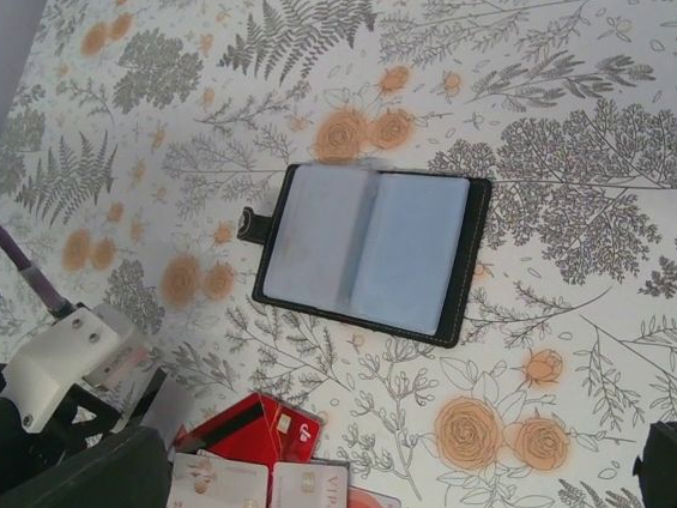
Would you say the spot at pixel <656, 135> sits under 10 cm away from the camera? No
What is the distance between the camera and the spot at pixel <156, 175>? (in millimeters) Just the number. 475
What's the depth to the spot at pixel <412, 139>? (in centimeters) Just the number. 34.4
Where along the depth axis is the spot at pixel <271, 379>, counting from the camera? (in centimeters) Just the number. 35.6
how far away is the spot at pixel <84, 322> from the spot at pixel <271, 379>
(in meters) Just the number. 0.119
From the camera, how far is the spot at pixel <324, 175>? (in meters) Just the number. 0.360
